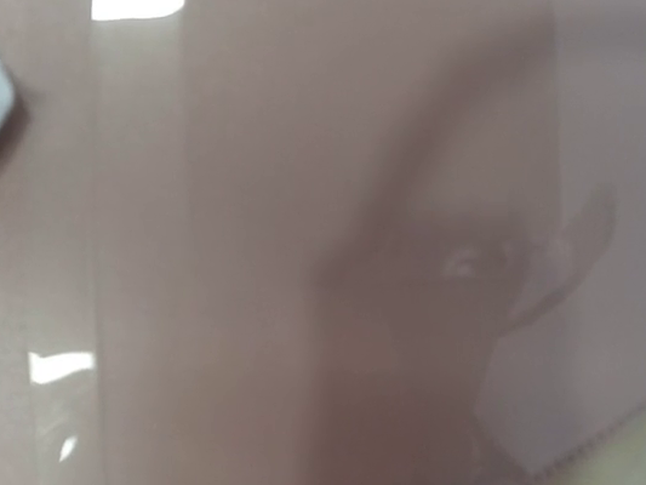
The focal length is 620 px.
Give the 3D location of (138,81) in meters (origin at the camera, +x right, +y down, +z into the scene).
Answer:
(-0.026, -0.023, 0.085)

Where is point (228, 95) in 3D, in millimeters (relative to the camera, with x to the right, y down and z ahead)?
(-13, -21, 86)

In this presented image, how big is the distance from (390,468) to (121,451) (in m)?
0.041

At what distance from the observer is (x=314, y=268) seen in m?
0.088

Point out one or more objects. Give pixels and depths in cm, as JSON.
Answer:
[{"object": "pinkish-brown board", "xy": [290, 272], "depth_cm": 8.8}]

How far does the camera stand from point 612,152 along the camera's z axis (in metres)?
0.088

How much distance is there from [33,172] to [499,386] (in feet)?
0.251

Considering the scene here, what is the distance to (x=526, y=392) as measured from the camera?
0.091m

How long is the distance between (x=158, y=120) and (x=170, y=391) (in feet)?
0.130

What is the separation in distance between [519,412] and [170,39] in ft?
0.249

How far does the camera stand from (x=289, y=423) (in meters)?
0.090

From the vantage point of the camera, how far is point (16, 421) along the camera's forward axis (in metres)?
0.088

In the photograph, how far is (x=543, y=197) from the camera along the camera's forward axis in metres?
0.088

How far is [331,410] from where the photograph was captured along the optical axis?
0.294 feet

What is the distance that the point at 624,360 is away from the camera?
0.091 meters
